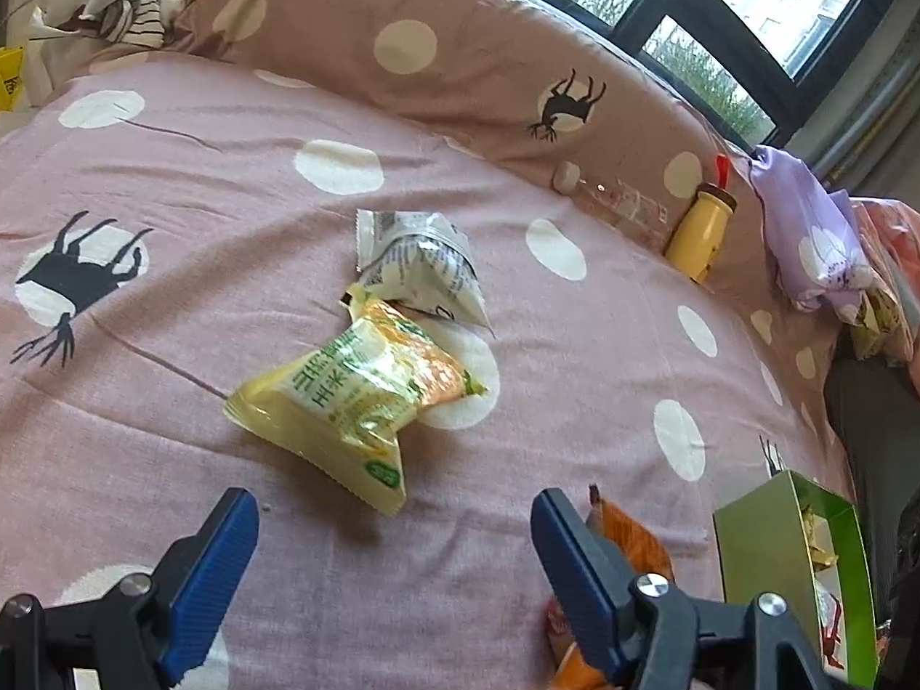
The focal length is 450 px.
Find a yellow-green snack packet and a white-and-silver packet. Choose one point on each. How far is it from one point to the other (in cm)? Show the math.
Yellow-green snack packet: at (359, 392), depth ≈ 16.7 cm
White-and-silver packet: at (421, 264), depth ≈ 21.2 cm
Gap across the image ≈ 6.6 cm
Depth gap = 21.2 − 16.7 = 4.5 cm
Straight-line distance = √(gap across the image² + depth gap²) = √(6.6² + 4.5²) = 8.0 cm
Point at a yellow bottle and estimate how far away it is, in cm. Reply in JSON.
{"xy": [701, 232], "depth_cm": 47.7}
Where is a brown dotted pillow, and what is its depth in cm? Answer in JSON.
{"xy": [435, 50], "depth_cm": 39.4}
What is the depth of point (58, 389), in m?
0.140
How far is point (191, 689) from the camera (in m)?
0.110
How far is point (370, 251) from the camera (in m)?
0.236
